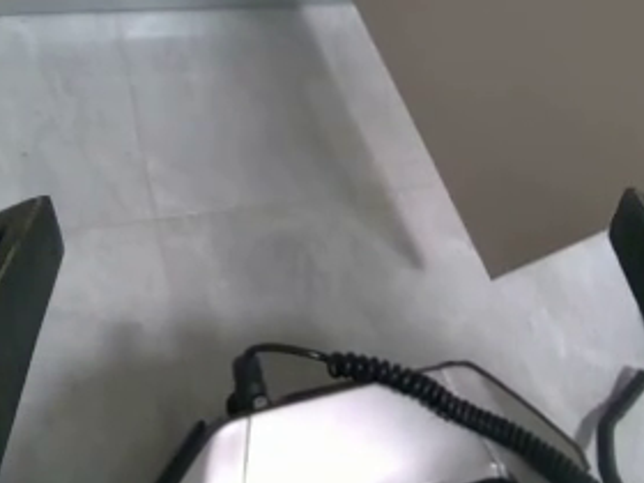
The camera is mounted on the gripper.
**Give the 3D distance separating point (134,316) and point (557,42). [centimeters] Round it.**
Just about 50 centimetres.

**Give the 3D distance separating point (419,217) and point (139,458). [centimeters] Round it.**
Just about 45 centimetres.

**Give the 3D distance separating point (470,189) and point (249,178). [centimeters] Round it.**
Just about 27 centimetres.

**What's the range from the camera to point (134,316)? [centimeters] Round it.**
Roughly 81 centimetres from the viewpoint.

**Depth estimate for point (557,42), please. [centimeters] Round it.**
That's 65 centimetres.

**Point (139,458) and point (226,88): which is further from the camera?**
Point (226,88) is further.

**At what distance from the camera does point (419,217) appear? [centimeters] Round it.**
About 97 centimetres from the camera.

